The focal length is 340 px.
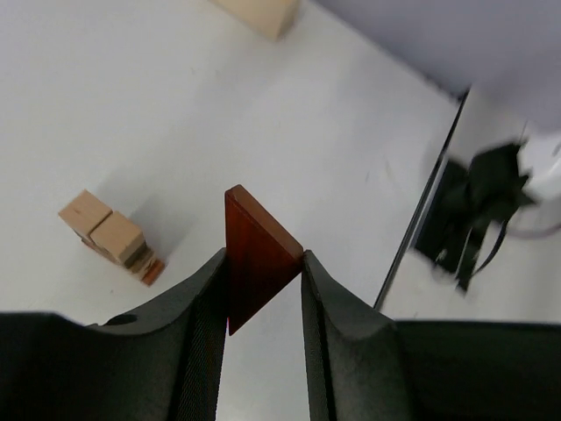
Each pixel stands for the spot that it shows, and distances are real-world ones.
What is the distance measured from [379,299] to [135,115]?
0.422 metres

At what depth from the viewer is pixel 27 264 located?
0.366 meters

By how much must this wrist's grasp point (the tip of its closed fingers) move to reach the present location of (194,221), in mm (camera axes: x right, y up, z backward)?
(-103, 6, -289)

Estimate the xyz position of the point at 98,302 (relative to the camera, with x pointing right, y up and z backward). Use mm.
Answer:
(-198, -98, -374)

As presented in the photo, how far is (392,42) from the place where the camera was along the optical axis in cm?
66.0

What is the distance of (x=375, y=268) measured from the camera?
49.2 cm

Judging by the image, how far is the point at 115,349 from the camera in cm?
3.2

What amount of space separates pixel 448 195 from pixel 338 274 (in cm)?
21.5

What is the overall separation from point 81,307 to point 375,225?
15.71 inches

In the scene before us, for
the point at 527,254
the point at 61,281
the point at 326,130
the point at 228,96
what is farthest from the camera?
the point at 527,254

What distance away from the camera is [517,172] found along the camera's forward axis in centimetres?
41.3

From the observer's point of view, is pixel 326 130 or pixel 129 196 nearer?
pixel 129 196

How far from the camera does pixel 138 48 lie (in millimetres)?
505

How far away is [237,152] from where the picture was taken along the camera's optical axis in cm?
49.3

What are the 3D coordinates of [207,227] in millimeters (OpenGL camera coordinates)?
(-92, -19, -440)

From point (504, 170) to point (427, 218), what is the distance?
133 mm

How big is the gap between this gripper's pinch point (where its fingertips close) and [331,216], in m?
0.362

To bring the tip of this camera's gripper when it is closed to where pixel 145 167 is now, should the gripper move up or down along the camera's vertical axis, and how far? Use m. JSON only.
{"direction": "up", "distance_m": 0.077}

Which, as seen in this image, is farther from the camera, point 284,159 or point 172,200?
point 284,159

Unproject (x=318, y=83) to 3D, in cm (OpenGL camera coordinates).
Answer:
(6.8, 22.2, -58.9)

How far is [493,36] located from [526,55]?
0.207 ft

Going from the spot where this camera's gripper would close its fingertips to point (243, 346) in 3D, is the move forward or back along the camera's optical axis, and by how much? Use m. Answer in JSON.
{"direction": "back", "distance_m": 0.105}

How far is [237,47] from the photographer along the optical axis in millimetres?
563

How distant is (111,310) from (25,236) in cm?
12.6

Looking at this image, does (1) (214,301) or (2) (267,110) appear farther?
(2) (267,110)

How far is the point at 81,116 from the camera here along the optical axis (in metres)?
0.443

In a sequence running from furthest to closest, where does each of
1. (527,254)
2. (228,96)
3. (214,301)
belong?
(527,254), (228,96), (214,301)
